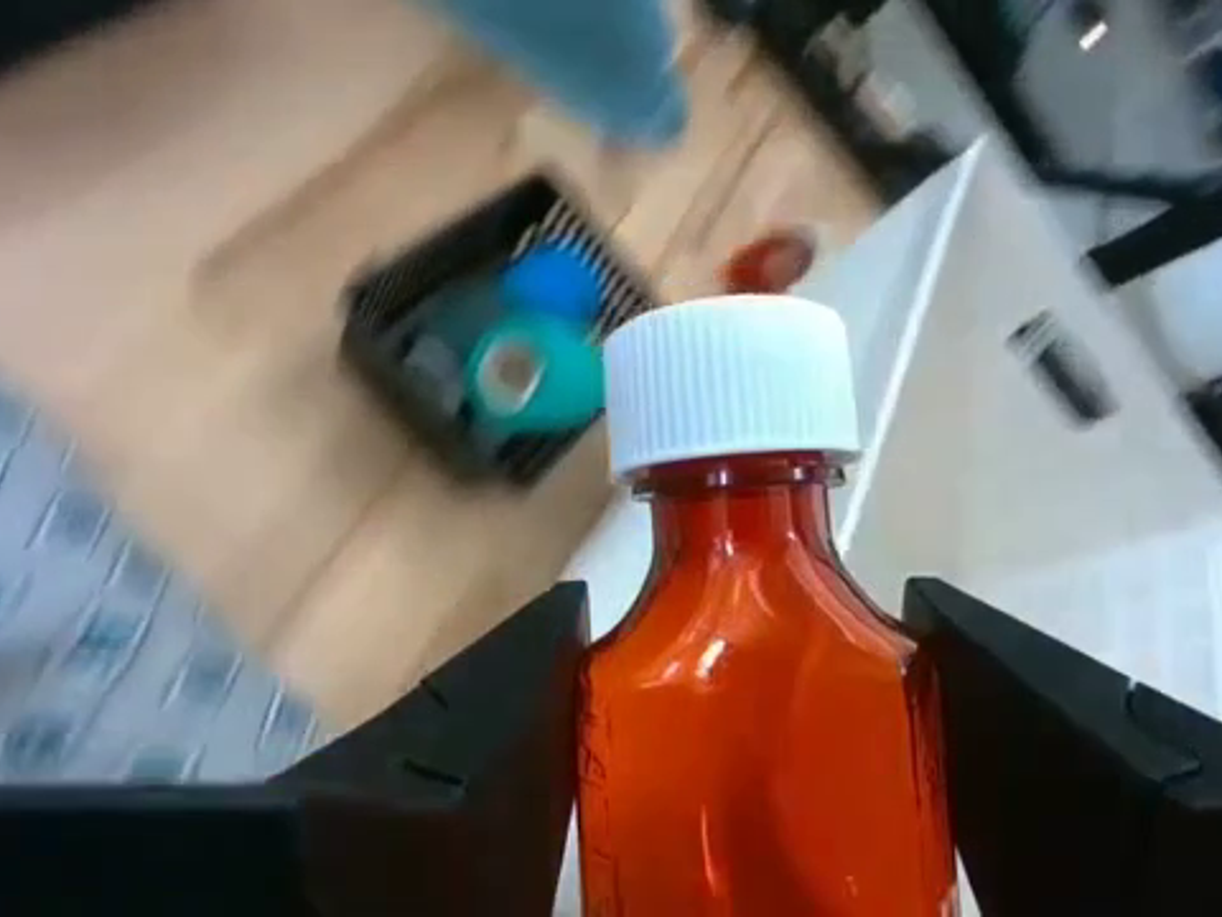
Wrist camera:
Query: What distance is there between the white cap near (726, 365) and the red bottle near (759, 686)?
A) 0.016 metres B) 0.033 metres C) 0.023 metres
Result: B)
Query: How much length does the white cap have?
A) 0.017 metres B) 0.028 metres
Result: B)
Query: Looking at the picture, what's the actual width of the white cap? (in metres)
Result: 0.017 metres.
